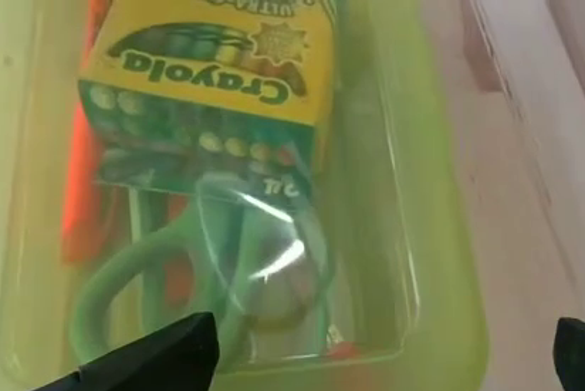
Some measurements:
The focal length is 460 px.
The approach depth from the fingertips to the yellow crayon box at [209, 71] is about 2 in.
Aiming the end effector at the yellow crayon box at [209, 71] requires, in the camera image, a move up.
Compared with the jaws, the yellow crayon box at [209, 71] is off to the left.
